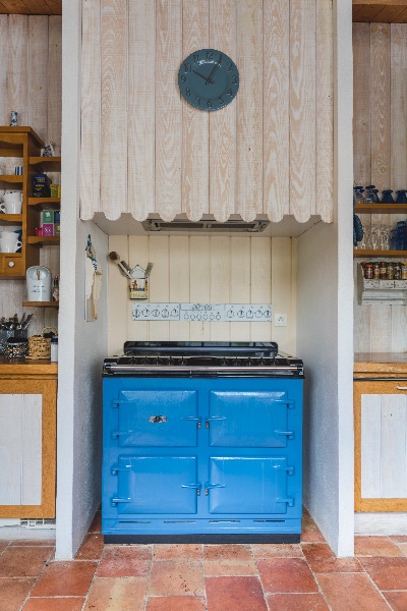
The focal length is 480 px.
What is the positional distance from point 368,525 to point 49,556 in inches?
70.1

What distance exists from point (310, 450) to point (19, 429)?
5.76ft

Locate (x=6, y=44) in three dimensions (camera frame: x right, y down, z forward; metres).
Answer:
(-1.38, -1.82, 3.33)

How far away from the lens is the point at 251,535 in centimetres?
266

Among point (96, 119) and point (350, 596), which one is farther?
point (96, 119)

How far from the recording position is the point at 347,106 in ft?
8.28

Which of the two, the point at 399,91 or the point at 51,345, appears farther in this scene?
the point at 399,91

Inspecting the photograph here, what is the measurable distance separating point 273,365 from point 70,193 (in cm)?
143

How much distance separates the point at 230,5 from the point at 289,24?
1.09ft

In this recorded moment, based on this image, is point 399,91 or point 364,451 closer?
point 364,451

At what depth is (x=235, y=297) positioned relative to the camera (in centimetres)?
337

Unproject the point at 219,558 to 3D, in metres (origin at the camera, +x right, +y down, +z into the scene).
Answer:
(0.08, 1.32, 2.49)

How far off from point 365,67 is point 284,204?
163 cm

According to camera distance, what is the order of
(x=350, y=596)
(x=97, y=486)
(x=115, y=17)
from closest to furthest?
(x=350, y=596), (x=115, y=17), (x=97, y=486)

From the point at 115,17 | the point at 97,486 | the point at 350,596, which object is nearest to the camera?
the point at 350,596

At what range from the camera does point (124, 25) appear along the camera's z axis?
8.35ft

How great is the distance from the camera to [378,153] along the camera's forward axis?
3.45m

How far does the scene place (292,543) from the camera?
104 inches

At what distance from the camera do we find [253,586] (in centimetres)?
223

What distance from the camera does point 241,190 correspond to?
2572mm

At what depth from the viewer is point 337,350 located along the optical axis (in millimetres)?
2529

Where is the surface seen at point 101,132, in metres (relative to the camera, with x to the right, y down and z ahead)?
(-0.55, -0.92, 2.55)

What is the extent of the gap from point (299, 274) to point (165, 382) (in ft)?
4.17
